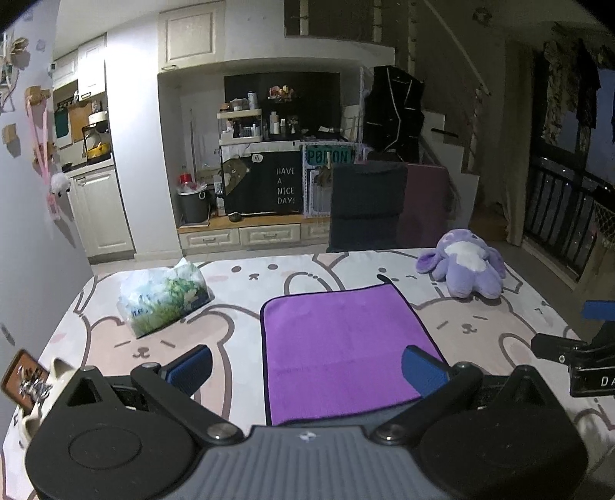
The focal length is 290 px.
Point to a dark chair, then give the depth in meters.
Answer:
(366, 207), 1.320 meters

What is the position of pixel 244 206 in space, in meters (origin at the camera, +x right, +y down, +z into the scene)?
(-0.496, -0.578, 2.186)

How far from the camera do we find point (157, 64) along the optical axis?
1351mm

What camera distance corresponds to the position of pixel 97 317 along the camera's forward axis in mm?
513

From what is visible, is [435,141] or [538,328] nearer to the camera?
[538,328]

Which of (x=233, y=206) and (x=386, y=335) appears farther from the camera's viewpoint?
(x=233, y=206)

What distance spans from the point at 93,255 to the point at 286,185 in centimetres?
187.0

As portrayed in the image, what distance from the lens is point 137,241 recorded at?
6.912 feet

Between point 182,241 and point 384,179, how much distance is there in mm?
1657

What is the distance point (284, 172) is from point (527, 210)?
257.1 centimetres

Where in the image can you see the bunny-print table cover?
[238, 292]

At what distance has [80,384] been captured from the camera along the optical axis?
0.236 ft

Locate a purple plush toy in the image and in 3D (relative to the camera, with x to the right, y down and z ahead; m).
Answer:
(465, 265), at (0.355, -0.033, 0.575)

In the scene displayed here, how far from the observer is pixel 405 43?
4.884 ft

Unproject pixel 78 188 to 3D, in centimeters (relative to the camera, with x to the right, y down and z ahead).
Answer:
(-191.0, -76.3, 174.4)

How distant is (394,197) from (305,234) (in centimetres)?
104.3

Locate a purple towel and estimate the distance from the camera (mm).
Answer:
[341, 346], 470 mm

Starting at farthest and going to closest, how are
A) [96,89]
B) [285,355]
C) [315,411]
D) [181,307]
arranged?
[96,89] > [181,307] > [285,355] > [315,411]

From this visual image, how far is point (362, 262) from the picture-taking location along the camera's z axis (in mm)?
702

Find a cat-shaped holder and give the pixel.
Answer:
(59, 379)

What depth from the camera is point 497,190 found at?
8.437 feet

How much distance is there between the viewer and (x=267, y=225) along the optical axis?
2189 mm
